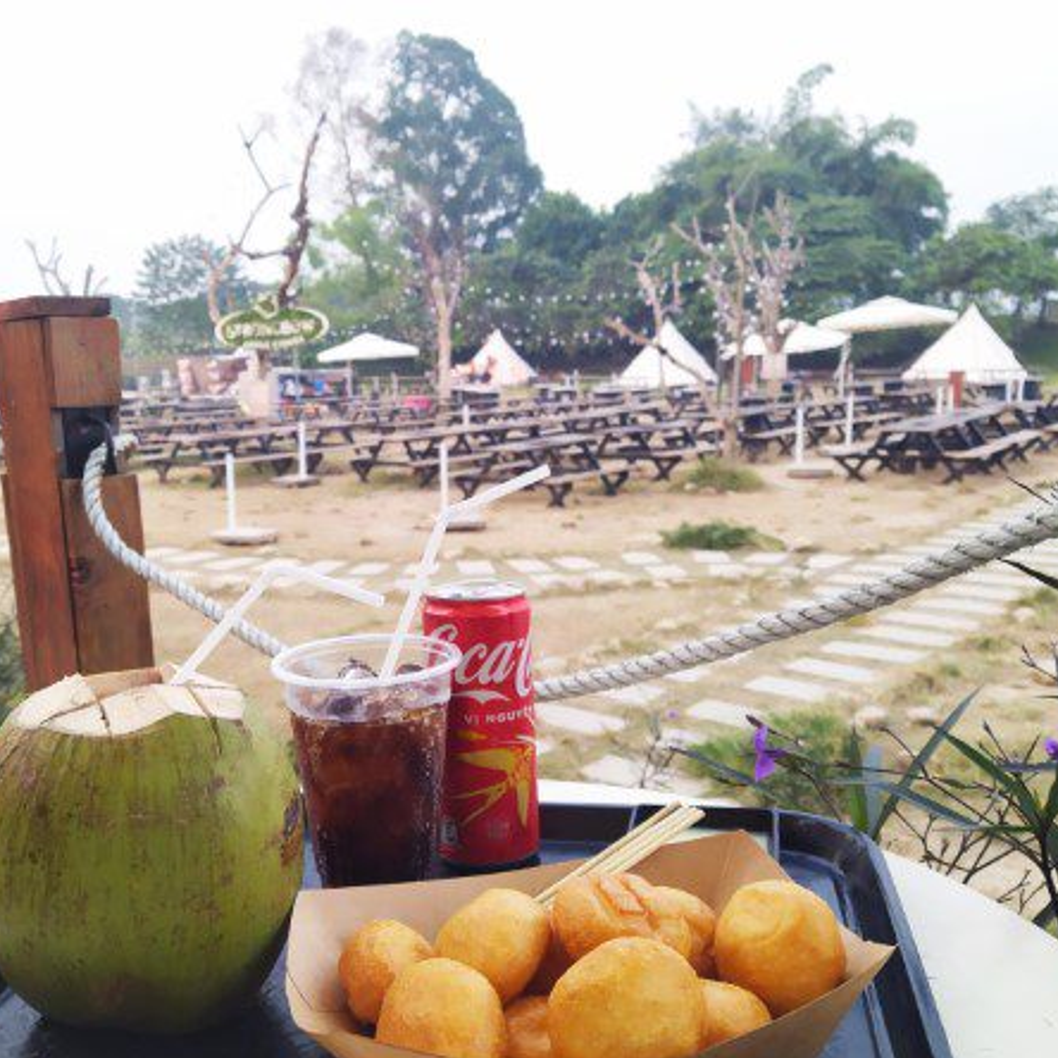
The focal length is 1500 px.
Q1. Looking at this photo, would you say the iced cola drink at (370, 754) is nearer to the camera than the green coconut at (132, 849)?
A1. no

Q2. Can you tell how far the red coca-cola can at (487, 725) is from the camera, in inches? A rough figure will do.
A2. 30

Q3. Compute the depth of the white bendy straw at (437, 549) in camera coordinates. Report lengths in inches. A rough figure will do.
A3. 28

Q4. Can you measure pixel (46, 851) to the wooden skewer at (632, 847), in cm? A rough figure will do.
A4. 26

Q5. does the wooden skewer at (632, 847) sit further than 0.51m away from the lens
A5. yes

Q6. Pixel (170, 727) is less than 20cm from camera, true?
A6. no

